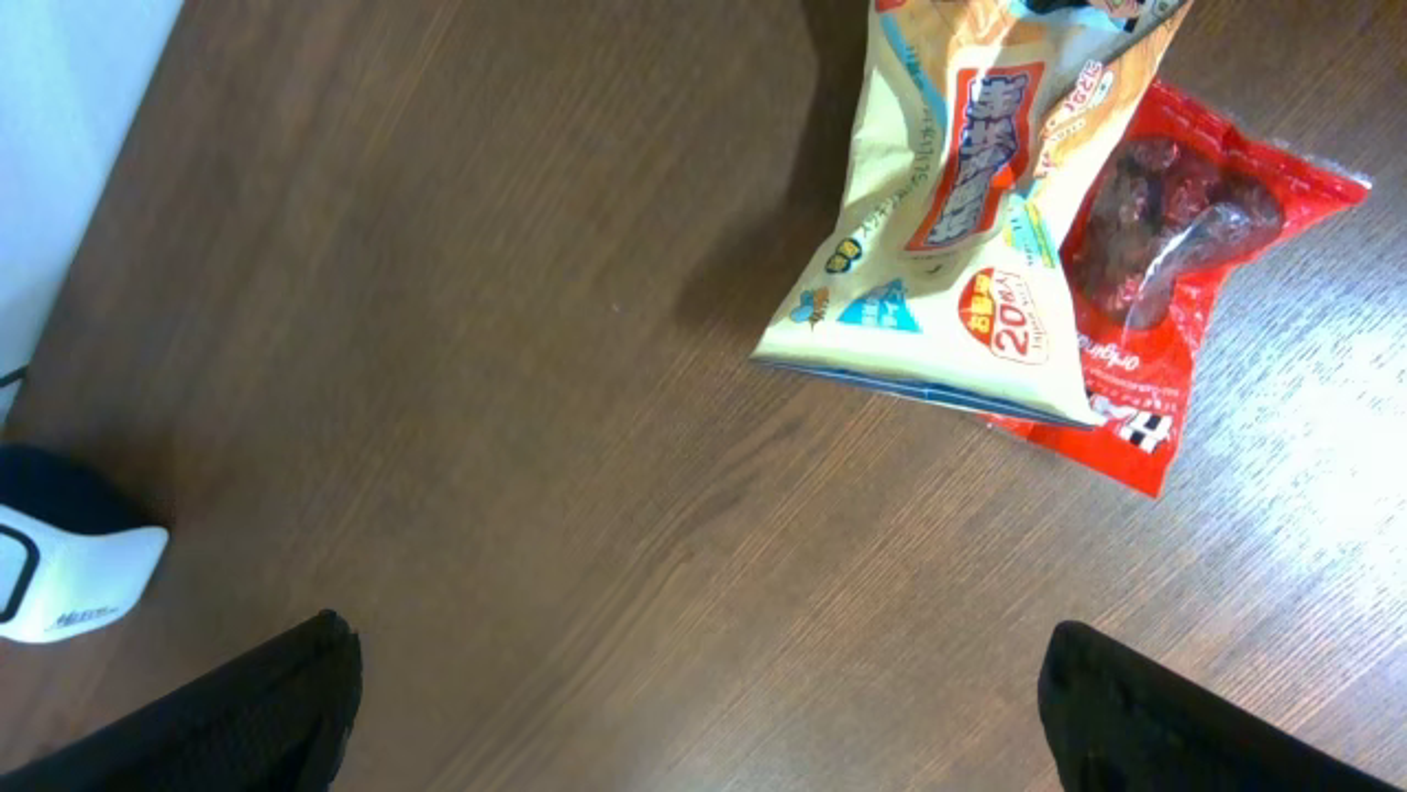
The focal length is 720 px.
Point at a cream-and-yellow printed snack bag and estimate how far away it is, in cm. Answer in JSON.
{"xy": [926, 315], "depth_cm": 27.3}
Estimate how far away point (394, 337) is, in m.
0.415
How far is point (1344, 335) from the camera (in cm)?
32.0
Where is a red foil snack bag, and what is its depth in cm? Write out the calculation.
Position in the image: (1203, 194)
Edges: (1071, 457), (1257, 142)
Size in pixels = sqrt((1257 - 1071)^2 + (457 - 142)^2) = 366 px
Physical size ≈ 14.4 cm
Depth = focal length * physical size / size in pixels = 720 * 14.4 / 366 = 28.3 cm
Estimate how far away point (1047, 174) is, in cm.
28.2
